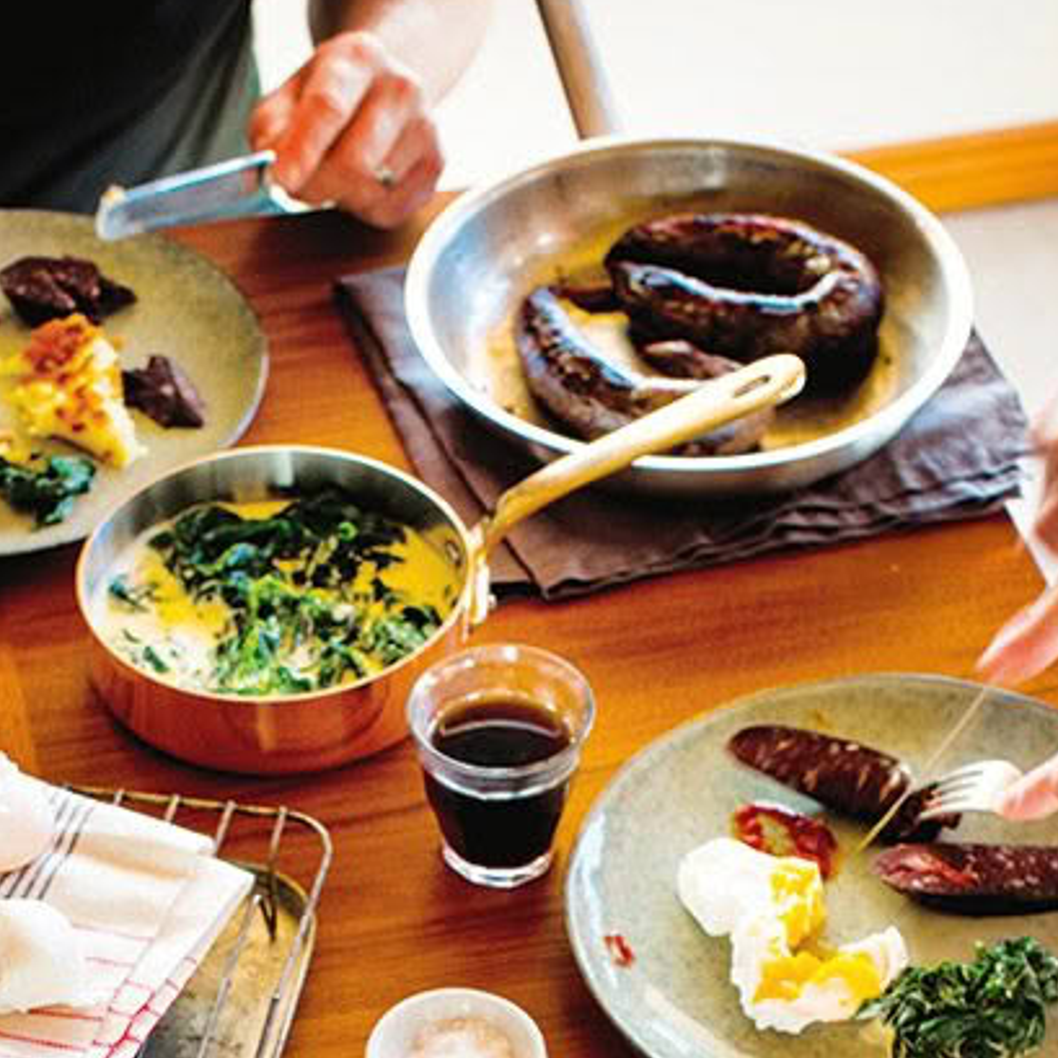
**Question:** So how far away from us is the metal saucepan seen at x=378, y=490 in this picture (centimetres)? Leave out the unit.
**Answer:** 148

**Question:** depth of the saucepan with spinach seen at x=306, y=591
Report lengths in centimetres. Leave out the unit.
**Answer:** 146

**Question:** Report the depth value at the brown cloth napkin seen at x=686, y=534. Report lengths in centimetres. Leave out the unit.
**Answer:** 152

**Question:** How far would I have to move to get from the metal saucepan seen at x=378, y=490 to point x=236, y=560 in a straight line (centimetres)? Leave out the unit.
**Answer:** 7

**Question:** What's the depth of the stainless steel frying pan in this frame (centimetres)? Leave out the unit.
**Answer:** 167

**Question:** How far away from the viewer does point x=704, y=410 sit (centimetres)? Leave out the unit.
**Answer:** 148

